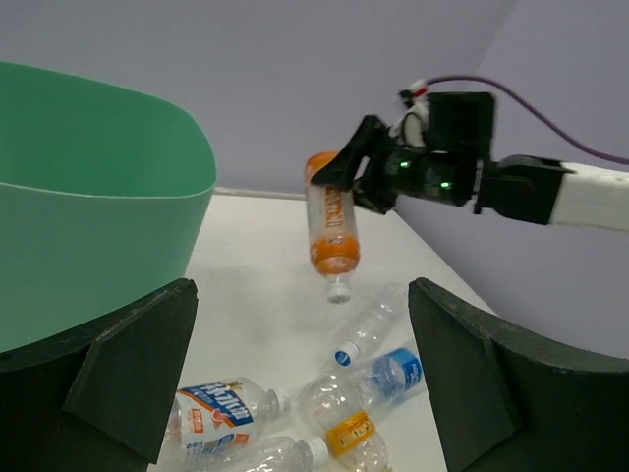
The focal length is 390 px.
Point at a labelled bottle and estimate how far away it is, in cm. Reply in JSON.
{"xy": [219, 415], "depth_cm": 37.2}
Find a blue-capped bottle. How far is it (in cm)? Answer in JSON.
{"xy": [380, 381], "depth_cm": 53.0}
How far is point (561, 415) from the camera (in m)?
0.06
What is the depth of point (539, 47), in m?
0.84
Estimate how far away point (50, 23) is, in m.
0.53
